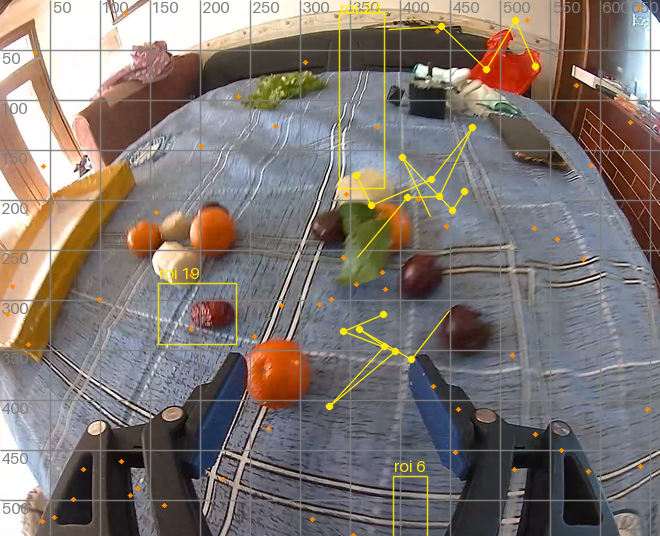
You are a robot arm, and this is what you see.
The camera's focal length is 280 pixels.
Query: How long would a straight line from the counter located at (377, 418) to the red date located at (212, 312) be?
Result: Looks like 117 mm.
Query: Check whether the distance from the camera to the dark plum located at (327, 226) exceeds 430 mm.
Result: No
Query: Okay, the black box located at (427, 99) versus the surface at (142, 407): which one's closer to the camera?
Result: The nearer one is the surface at (142, 407).
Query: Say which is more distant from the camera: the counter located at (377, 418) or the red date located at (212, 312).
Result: That would be the red date.
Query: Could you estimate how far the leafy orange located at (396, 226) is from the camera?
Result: Maybe 180 mm.
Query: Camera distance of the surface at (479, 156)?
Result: Depth: 271 mm.
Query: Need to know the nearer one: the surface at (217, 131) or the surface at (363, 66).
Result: The surface at (217, 131) is nearer the lens.
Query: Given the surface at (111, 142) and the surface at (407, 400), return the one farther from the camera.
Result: The surface at (111, 142) lies farther out.
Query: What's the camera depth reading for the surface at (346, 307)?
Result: Approximately 173 mm.
